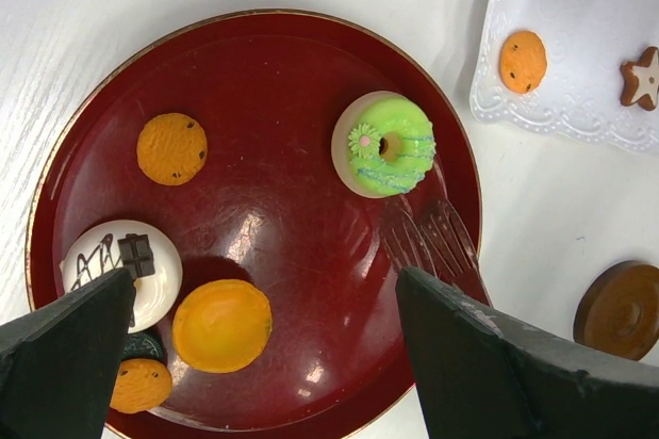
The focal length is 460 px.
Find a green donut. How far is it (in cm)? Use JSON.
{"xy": [390, 139], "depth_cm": 29.4}
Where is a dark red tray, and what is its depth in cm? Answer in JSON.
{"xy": [264, 71], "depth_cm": 28.5}
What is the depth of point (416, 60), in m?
0.317
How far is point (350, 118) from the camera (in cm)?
28.6
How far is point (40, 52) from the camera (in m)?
0.249
